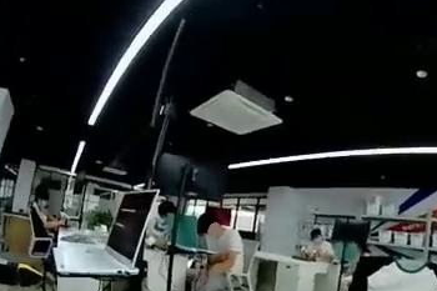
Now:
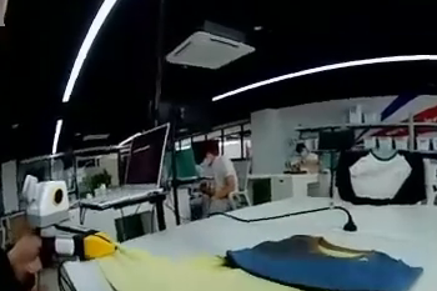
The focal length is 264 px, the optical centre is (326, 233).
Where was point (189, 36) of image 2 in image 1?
[218, 93]
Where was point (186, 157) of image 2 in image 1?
[189, 225]
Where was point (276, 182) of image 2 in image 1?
[282, 268]
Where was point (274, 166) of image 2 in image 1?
[283, 247]
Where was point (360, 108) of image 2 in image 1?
[379, 199]
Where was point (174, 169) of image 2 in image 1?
[174, 234]
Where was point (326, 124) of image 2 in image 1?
[343, 212]
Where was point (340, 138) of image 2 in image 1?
[355, 229]
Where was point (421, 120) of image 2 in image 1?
out of view
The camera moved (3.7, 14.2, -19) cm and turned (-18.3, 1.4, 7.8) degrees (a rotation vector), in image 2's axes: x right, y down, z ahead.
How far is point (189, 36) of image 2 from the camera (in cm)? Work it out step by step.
In image 1: (218, 93)
Lens distortion: too large to triangulate
Depth by eye ≈ 207.3 cm
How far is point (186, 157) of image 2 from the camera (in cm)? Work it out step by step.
In image 1: (189, 225)
Lens distortion: too large to triangulate
Depth by eye ≈ 186.0 cm
